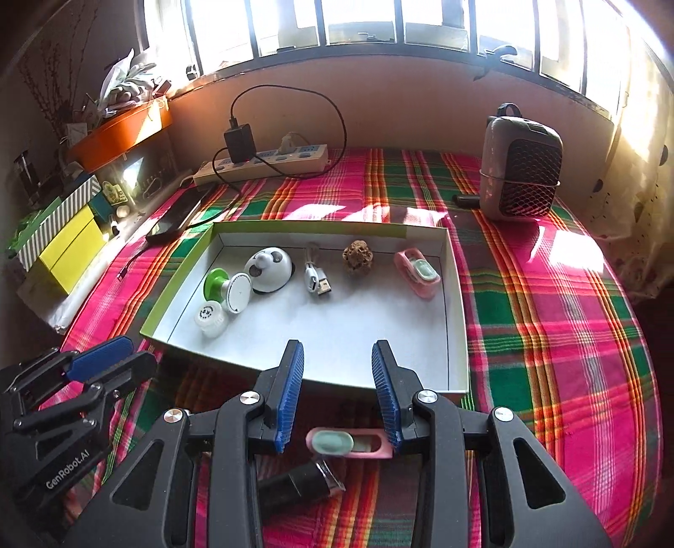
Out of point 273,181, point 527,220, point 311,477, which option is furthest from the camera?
point 273,181

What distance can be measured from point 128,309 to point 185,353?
0.515ft

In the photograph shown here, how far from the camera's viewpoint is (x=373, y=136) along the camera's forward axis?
17.48 inches

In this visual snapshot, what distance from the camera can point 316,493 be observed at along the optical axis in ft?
0.340

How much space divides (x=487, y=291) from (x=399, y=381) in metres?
0.168

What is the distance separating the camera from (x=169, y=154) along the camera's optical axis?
0.465 metres

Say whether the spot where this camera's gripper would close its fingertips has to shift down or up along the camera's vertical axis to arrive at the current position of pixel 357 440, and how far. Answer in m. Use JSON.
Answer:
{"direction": "down", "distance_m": 0.050}

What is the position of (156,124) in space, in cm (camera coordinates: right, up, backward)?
(-37.2, 32.9, -36.8)

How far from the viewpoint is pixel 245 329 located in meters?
0.203

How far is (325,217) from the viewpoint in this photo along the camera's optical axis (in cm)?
29.5

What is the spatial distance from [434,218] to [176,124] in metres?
0.599

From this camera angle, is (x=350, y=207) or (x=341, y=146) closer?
(x=350, y=207)

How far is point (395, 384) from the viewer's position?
8.4 cm

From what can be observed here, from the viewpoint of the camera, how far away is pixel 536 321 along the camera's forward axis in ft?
0.584

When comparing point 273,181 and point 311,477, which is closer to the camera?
point 311,477

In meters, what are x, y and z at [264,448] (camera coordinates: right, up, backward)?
(-0.022, -0.050, -0.065)

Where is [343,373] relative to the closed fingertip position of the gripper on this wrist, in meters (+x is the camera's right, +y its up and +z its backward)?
(0.005, -0.026, -0.042)

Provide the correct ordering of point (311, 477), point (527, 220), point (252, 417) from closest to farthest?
point (252, 417)
point (311, 477)
point (527, 220)

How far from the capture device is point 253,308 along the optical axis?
217 millimetres

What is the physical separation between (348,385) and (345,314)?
0.260 feet

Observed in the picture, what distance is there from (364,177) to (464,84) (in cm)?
27.8

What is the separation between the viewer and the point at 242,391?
0.168 m

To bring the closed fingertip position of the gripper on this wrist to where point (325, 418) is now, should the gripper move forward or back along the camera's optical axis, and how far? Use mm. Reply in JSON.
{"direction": "forward", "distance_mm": 23}

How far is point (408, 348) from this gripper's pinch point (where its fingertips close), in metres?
0.073

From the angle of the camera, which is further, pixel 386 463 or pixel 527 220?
pixel 527 220

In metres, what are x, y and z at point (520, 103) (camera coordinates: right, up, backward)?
(0.354, 0.342, -0.306)
